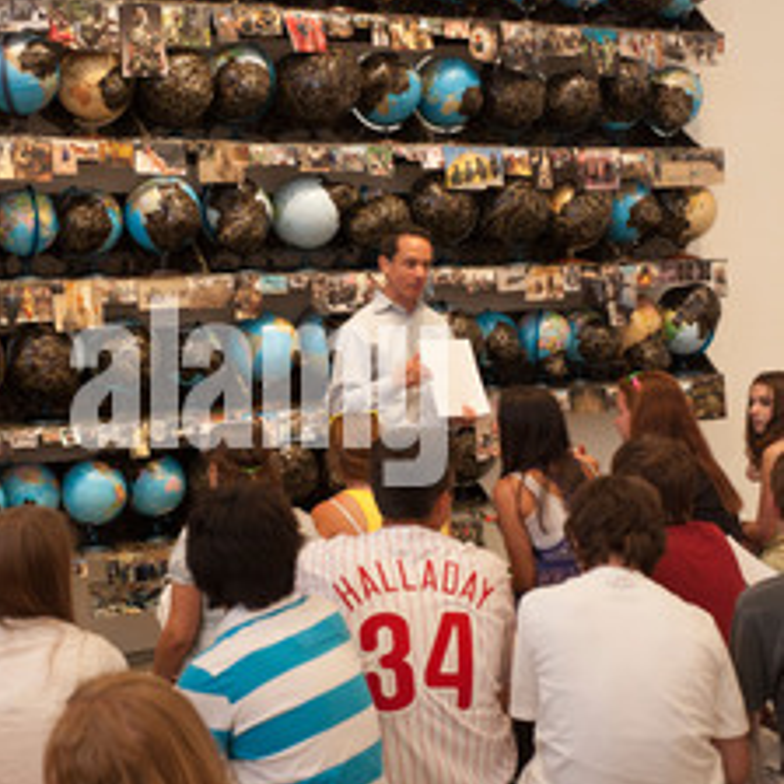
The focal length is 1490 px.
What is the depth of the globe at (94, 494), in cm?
579.3
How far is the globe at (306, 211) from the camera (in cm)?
621.9
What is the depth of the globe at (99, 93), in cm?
570.3
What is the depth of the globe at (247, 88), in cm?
603.9
